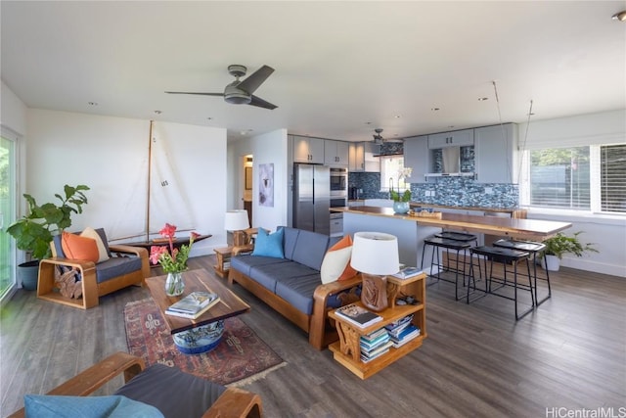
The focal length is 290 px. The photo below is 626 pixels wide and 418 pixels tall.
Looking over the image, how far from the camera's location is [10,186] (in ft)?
12.5

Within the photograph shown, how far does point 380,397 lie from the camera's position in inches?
76.1

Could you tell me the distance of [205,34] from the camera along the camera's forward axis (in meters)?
2.23

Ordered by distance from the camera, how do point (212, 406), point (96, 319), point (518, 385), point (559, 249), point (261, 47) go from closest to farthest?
point (212, 406) → point (518, 385) → point (261, 47) → point (96, 319) → point (559, 249)

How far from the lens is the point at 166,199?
17.7ft

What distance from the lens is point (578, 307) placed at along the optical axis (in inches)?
129

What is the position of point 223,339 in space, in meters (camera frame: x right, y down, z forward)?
(-0.83, 1.20, 2.68)

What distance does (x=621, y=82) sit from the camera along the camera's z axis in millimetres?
3283

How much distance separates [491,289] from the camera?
3.87 metres

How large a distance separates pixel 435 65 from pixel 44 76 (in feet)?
13.2

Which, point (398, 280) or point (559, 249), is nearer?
point (398, 280)

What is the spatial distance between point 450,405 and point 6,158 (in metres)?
5.51

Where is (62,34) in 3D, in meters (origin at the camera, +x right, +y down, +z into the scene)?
(-1.93, -1.34, 2.22)

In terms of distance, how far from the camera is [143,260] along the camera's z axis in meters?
4.03

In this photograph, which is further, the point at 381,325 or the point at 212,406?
the point at 381,325

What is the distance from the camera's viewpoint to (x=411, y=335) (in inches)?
100

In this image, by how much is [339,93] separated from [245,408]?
11.1 ft

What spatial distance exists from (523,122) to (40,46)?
679 centimetres

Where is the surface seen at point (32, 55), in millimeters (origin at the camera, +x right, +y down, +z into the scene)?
(-2480, -1359, 2562)

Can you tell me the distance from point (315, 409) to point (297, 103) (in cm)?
355

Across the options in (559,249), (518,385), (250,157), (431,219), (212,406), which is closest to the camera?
(212,406)

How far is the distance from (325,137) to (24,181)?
5.41 meters

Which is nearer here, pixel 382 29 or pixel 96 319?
pixel 382 29
